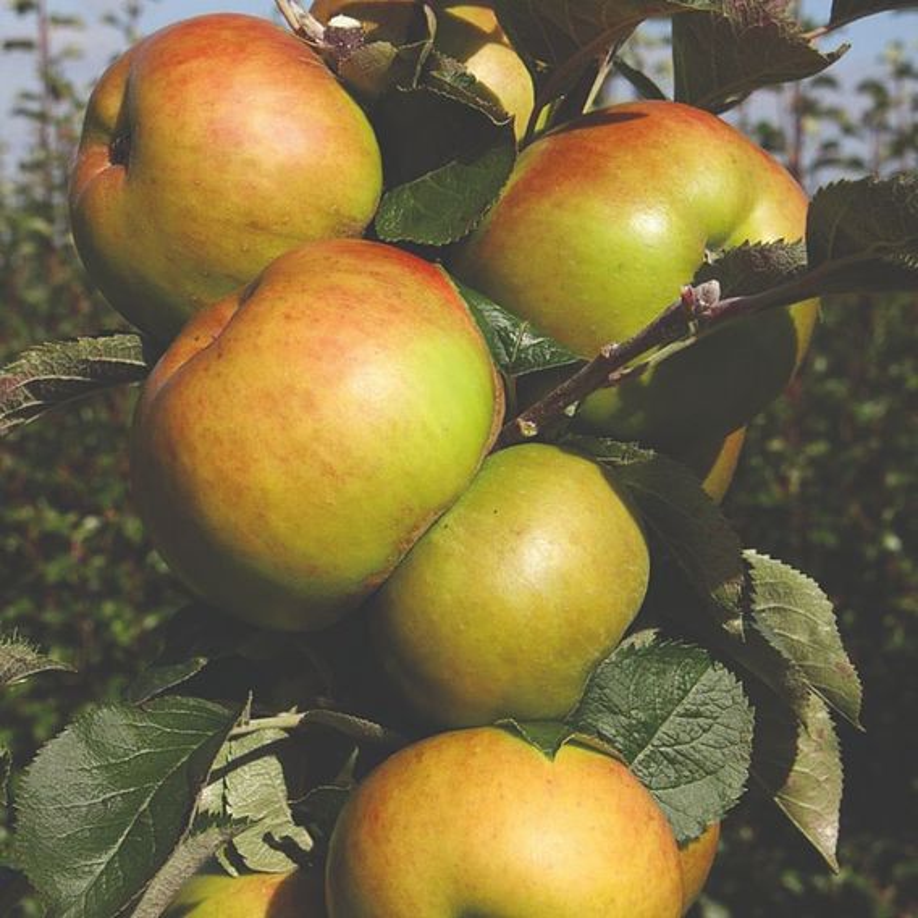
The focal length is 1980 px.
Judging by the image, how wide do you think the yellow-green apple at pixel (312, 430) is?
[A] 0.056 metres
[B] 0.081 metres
B
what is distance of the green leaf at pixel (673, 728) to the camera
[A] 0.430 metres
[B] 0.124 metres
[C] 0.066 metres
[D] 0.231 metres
A
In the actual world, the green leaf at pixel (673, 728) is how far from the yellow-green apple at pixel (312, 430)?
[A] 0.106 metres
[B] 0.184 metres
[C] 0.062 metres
A
